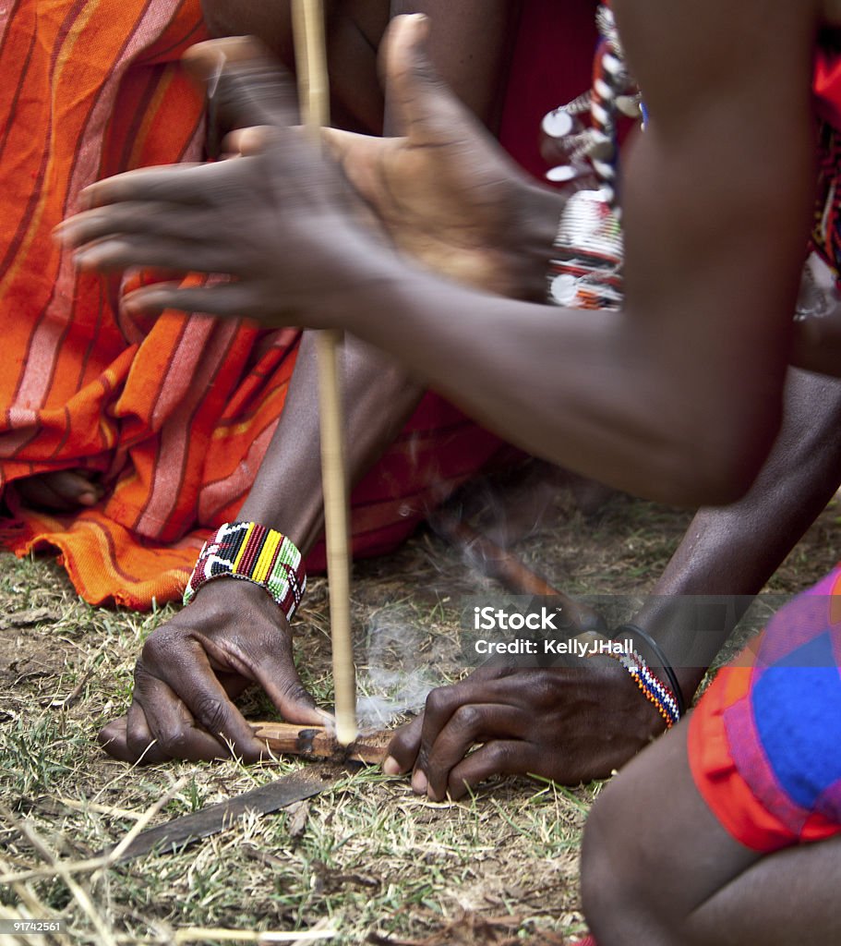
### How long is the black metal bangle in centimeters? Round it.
6 centimeters

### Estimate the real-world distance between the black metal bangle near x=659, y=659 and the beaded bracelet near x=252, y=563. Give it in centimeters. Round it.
28 centimeters

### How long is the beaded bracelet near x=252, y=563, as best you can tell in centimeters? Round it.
7 centimeters

